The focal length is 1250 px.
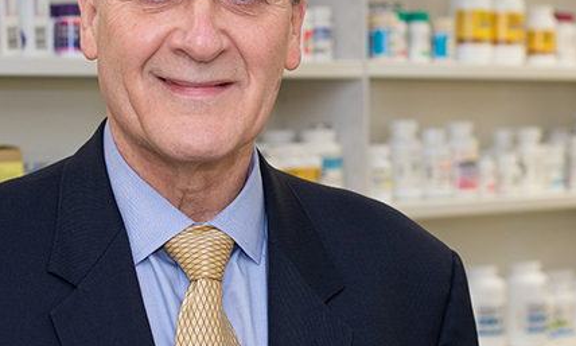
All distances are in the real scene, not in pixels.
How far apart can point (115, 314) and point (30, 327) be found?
3.4 inches

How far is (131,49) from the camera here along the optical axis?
4.24 feet

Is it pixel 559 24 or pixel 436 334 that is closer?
pixel 436 334

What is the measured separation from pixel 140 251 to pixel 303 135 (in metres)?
1.75

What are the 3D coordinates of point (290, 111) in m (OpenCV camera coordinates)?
(0.00, -0.16, 3.23)

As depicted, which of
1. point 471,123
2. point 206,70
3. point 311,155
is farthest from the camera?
point 471,123

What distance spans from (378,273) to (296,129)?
5.79ft

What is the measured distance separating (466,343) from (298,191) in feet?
0.89

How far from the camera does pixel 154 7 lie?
1.29 m

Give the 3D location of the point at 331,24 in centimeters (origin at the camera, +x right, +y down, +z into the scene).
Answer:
(11, -36, 310)

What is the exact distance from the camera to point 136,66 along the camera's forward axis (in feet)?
4.27

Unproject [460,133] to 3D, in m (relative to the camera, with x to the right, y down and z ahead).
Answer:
(0.46, -0.10, 3.39)

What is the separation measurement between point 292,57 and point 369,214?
0.24 meters

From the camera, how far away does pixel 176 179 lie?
54.1 inches

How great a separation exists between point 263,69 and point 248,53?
3cm

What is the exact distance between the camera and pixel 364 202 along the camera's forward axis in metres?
1.55

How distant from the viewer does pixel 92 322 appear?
1.27m

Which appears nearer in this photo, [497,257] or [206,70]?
[206,70]

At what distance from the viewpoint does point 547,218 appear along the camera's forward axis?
3.96 m

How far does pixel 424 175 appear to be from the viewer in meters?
3.30

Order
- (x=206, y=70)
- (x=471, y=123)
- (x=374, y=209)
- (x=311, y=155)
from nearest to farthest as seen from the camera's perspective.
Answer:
(x=206, y=70) → (x=374, y=209) → (x=311, y=155) → (x=471, y=123)

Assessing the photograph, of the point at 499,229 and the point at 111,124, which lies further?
the point at 499,229

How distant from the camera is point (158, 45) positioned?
129cm
